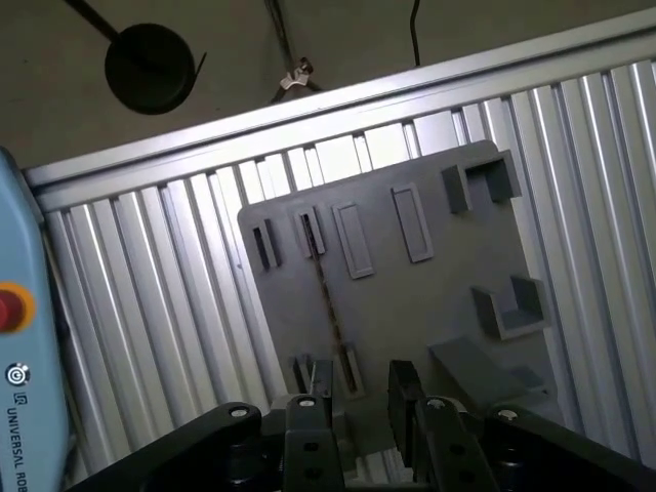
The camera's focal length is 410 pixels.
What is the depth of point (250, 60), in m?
1.079
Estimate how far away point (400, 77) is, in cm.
31.0
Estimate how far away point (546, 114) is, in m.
0.312
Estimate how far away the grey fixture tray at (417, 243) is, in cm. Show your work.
Actual span ~ 20.4 cm
Opposite edges: (272, 339), (526, 268)
Span in pixels = sqrt((526 - 272)**2 + (339 - 268)**2) = 264 px
Distance = focal length * actual span / span in pixels = 410 * 20.4 / 264 = 31.7 cm
